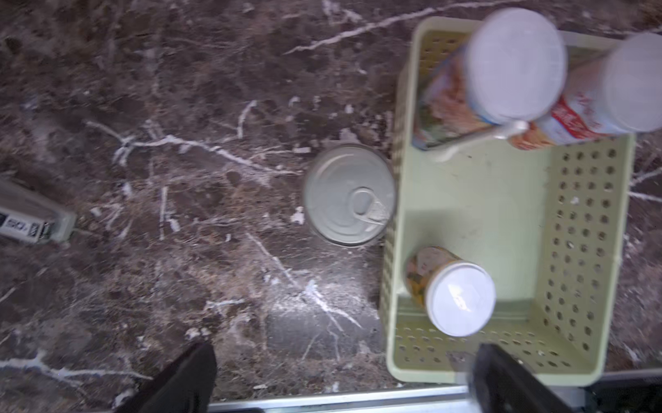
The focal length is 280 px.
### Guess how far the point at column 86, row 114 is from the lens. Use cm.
30.1 centimeters.

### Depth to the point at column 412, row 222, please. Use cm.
31.4 centimeters.

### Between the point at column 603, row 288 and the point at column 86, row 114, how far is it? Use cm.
53.9 centimeters.

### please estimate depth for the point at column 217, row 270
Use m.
0.317 meters.

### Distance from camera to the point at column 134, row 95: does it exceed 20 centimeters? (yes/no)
Yes.

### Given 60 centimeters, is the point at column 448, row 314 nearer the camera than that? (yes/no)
Yes.

